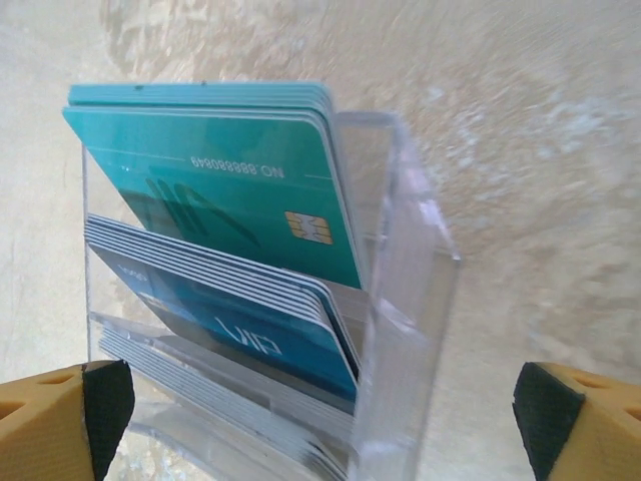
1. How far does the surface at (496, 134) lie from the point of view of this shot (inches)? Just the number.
4.7
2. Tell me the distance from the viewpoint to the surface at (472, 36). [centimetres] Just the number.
12.5
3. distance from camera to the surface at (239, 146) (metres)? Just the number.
0.083
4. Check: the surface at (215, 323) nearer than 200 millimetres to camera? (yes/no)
Yes.
